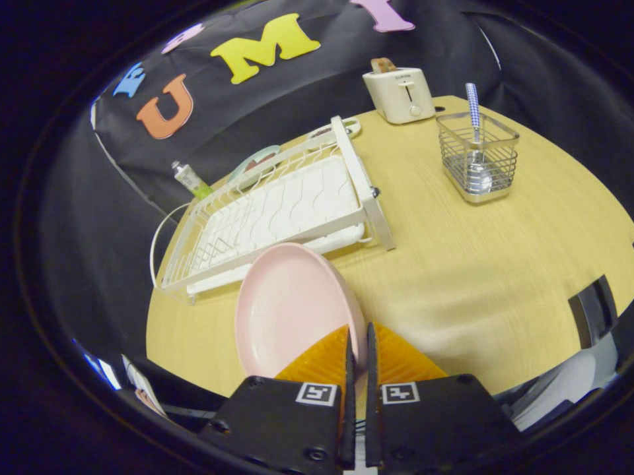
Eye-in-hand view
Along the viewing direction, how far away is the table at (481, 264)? 15.7 centimeters.
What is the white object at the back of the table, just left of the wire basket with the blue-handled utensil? A toaster with bread in it
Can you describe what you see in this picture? My gripper is at a pink dish on a light wooden table, with a white dish rack, a wire basket and a toaster further back and colourful letters on a black backdrop.
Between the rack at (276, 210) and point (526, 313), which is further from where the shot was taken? The rack at (276, 210), I'd say.
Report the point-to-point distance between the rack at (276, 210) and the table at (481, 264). The distance is about 32.8 centimeters.
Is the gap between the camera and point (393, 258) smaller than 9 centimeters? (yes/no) No
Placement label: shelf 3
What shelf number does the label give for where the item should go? The label says it should go on shelf 3.
